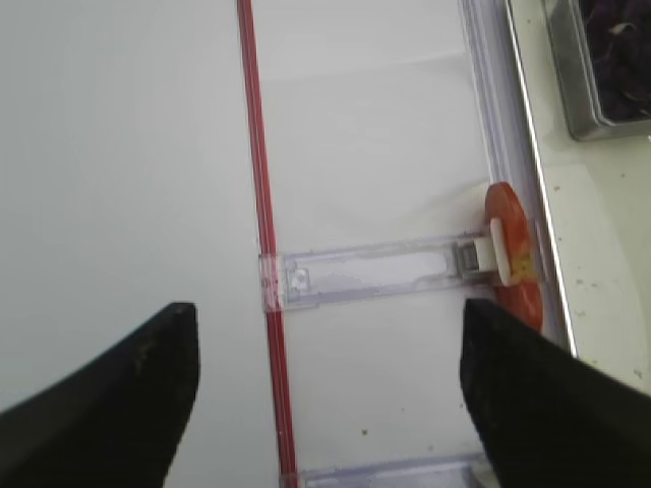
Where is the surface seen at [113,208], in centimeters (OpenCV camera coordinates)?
(-15.1, -0.8, 35.4)

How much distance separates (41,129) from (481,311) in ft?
1.19

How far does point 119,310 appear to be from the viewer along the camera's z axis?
0.34 metres

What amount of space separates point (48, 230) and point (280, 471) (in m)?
0.23

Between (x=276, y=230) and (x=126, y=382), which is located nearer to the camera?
(x=126, y=382)

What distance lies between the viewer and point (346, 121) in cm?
35.8

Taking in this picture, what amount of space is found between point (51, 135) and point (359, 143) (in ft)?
0.73

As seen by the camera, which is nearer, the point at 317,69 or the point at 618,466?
the point at 618,466

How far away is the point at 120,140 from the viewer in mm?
361

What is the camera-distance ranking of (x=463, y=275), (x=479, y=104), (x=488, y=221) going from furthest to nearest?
(x=479, y=104), (x=463, y=275), (x=488, y=221)

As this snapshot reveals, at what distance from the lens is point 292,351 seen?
33.6cm

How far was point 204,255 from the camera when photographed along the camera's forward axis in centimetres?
34.7

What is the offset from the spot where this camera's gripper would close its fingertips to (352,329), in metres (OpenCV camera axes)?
(0.016, 0.046, 0.215)

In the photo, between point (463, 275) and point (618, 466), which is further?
point (463, 275)

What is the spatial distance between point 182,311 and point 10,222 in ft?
1.02

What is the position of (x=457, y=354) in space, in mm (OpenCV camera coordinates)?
(87, 89, 332)

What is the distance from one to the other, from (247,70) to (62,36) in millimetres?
142

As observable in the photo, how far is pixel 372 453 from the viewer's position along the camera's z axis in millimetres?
325

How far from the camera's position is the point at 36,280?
34.8cm

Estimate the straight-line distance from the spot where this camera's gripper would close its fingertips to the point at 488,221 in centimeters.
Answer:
21.2

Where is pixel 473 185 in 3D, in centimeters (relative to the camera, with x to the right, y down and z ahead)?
(10.2, -2.4, 34.8)

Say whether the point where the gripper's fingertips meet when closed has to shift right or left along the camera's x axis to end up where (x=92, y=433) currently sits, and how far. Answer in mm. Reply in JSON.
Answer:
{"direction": "left", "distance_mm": 34}

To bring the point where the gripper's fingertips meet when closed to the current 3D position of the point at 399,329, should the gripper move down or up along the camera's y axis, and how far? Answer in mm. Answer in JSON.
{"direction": "down", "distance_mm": 46}

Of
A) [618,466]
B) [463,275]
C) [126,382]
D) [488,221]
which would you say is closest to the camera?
[618,466]

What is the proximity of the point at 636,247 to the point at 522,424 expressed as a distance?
301 mm

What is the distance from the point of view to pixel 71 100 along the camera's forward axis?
36.7cm

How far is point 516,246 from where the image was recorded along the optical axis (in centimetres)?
28.2
